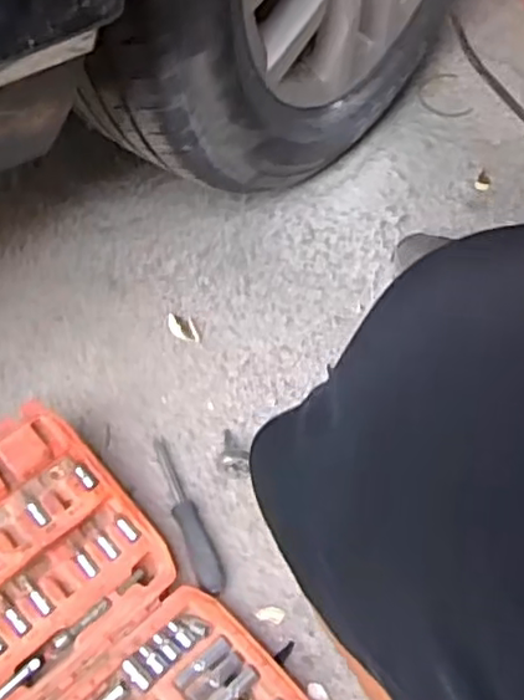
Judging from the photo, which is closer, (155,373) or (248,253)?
(155,373)

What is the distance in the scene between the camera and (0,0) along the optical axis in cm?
38.7

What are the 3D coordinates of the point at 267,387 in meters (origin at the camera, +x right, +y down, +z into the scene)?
(0.004, 0.039, 0.785)

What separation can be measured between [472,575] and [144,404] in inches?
22.17

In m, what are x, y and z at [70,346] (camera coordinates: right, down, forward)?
(-0.195, -0.003, 0.757)

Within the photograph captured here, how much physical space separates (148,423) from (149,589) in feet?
0.570

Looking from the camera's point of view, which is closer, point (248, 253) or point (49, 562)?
point (49, 562)

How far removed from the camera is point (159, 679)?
585mm

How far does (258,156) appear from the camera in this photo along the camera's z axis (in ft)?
2.459

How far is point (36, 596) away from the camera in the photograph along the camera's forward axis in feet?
1.954

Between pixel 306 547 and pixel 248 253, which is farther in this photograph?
pixel 248 253

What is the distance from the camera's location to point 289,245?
87.2 cm

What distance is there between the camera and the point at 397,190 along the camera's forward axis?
3.041 feet

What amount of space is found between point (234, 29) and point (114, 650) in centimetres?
50.0

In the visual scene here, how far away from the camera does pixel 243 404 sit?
76.6 centimetres

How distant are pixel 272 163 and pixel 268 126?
51 mm

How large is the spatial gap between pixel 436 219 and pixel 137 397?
1.352 ft

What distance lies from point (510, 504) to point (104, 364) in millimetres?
570

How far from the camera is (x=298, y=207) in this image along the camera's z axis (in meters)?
0.906

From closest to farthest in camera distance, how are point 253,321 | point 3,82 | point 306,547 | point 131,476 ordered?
point 306,547 < point 3,82 < point 131,476 < point 253,321

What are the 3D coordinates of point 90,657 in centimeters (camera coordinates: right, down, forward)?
(-13.6, 24.1, 58.2)

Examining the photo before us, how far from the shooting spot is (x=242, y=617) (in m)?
0.636

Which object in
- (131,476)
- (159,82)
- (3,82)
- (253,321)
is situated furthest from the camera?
(253,321)
